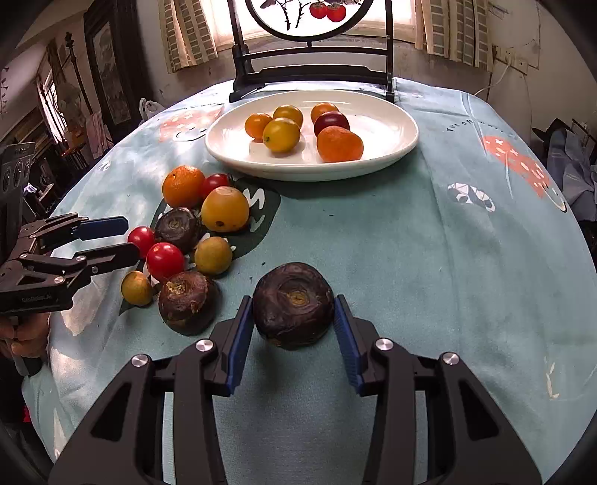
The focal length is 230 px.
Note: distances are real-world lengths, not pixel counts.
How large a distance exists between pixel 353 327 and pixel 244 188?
16.3cm

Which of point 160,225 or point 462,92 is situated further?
point 462,92

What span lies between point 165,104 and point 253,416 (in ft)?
6.01

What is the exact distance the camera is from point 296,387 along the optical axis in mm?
104

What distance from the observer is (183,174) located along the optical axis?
192mm

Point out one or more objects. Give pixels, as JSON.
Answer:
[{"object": "dark brown water chestnut", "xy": [294, 304]}]

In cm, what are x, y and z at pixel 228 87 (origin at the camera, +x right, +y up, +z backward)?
(-20.9, 48.8, -57.3)

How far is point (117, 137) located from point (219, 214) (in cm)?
200.5

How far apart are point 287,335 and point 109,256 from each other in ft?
0.44

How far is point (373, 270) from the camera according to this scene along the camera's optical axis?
0.471 ft

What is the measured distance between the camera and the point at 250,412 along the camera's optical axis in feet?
0.32

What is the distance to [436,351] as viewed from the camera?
0.10 metres

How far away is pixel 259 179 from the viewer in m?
0.21

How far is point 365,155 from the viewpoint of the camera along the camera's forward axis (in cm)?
22.2

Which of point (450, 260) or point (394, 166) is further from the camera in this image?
point (394, 166)

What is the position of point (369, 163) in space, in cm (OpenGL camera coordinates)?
(5.8, 6.3, -16.6)

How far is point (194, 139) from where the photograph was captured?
12.88 inches

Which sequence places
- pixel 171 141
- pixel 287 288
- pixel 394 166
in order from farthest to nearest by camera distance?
1. pixel 171 141
2. pixel 394 166
3. pixel 287 288
